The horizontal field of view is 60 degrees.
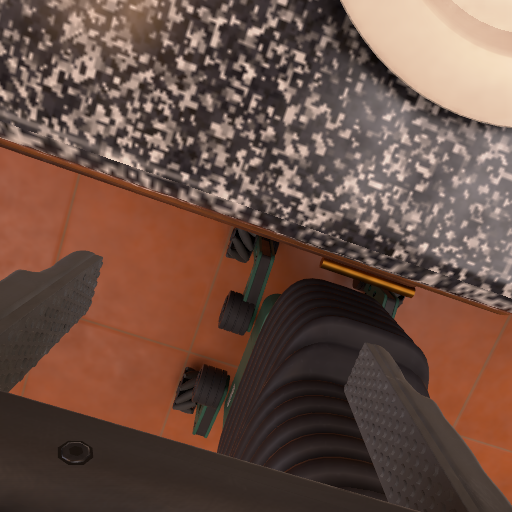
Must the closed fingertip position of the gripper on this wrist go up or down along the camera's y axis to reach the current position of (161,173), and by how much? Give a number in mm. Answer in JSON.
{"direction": "up", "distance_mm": 82}

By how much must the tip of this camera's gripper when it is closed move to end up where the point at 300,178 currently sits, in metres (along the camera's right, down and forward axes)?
(0.040, -0.079, 0.104)

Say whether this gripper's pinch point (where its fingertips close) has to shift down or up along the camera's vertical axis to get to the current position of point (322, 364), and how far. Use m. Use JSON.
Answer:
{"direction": "down", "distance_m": 0.128}

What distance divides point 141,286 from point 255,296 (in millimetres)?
405

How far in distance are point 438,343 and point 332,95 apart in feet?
3.889

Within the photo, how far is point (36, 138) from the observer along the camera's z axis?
0.285m

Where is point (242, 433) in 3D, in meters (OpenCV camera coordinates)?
(-0.020, 0.262, 0.658)

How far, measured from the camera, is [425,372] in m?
0.687

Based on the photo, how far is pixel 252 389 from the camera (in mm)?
781

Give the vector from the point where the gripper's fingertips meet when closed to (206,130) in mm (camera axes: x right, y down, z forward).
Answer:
(-20, -107, 96)

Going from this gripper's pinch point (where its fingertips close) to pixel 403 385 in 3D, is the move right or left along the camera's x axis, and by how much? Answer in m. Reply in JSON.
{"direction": "right", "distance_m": 0.062}

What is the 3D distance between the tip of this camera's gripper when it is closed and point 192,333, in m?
1.119

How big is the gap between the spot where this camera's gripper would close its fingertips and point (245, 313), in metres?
0.789

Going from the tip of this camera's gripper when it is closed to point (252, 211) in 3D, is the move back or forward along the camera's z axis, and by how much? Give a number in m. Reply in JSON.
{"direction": "forward", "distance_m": 0.115}

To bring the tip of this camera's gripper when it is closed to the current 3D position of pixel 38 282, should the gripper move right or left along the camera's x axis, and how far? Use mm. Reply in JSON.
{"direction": "left", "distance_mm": 53}

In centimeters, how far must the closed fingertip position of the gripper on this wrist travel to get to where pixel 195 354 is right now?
114.5

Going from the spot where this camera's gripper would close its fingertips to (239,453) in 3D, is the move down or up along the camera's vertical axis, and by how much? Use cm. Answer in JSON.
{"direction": "down", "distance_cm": 24.6}

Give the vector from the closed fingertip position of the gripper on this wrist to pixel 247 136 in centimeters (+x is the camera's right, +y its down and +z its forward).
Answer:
(0.6, -10.4, 9.8)

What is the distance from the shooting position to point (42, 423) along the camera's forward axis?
2.54 inches

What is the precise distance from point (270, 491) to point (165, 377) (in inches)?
51.29
